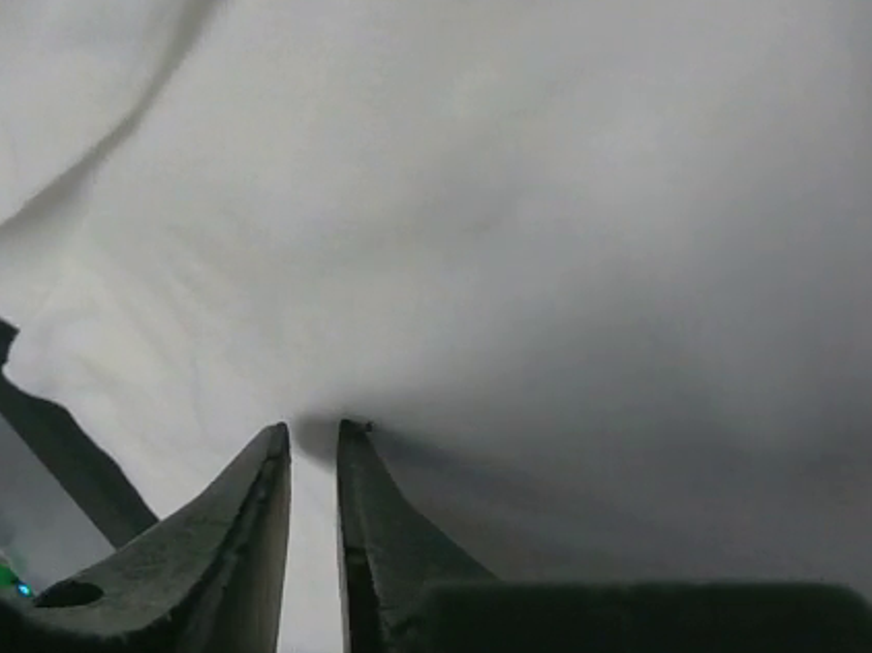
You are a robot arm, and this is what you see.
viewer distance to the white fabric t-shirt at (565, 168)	9cm
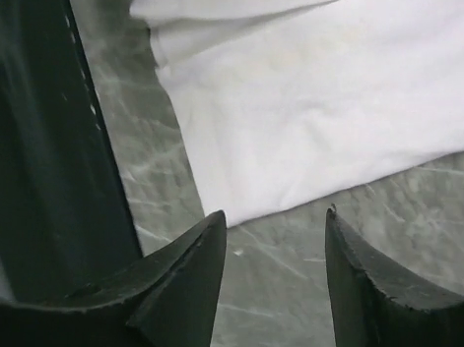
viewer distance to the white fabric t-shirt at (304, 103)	26cm
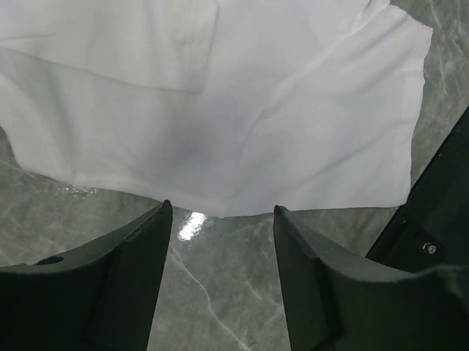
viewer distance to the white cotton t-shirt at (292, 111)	26cm
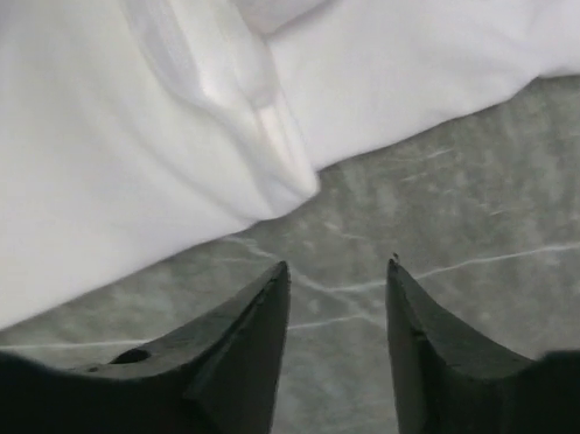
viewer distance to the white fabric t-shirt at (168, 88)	22cm
